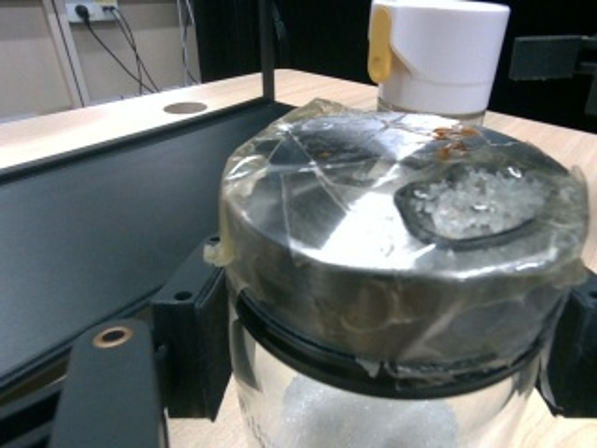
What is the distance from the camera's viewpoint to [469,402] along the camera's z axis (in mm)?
67

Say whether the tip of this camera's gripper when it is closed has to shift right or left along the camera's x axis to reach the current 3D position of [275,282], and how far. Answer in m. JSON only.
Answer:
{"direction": "left", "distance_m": 0.024}

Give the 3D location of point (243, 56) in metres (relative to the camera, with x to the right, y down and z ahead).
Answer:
(-0.193, -0.597, 1.470)

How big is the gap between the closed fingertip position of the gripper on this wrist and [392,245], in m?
0.055

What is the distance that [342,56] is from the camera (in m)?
1.246

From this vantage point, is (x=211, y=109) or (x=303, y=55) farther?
(x=303, y=55)

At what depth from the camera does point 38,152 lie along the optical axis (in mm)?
393

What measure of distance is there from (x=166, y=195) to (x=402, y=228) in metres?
0.270

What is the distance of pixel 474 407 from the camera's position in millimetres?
68

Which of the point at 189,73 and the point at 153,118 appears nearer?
the point at 153,118

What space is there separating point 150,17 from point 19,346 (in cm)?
168.3

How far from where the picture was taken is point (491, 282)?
0.178 feet

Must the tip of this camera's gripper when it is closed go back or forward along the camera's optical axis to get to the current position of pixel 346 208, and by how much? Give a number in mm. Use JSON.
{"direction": "back", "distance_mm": 47}

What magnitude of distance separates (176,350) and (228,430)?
101 millimetres

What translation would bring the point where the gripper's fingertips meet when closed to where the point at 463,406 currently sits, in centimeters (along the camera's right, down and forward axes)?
(0.8, 2.4, -4.5)

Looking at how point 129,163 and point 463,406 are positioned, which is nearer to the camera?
point 463,406

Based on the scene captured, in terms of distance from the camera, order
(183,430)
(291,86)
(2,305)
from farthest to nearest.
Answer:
(291,86) > (2,305) > (183,430)

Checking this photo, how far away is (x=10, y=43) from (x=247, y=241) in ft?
5.377

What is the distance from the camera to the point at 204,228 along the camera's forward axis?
269 millimetres

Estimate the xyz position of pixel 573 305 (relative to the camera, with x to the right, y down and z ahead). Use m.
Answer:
(0.052, 0.015, 0.072)

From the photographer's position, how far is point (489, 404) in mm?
69

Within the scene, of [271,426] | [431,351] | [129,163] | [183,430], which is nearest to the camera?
[431,351]

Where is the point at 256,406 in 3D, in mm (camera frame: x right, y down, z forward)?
(-8, 37, 83)

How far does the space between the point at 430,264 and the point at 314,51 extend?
4.476 feet

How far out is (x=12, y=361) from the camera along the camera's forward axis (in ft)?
0.612

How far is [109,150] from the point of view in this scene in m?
0.367

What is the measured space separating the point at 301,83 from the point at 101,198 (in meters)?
0.410
